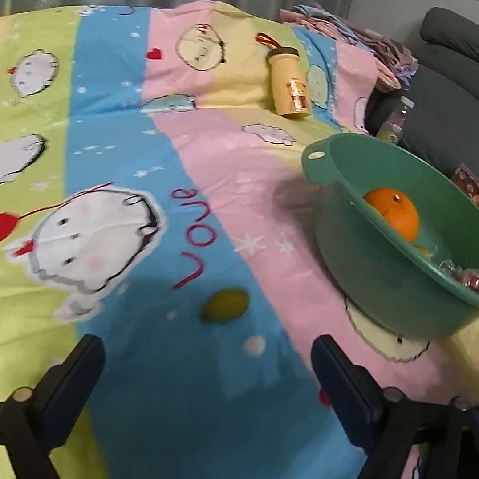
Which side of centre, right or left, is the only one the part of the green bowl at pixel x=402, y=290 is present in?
Right
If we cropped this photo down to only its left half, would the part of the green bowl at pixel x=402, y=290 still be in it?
No
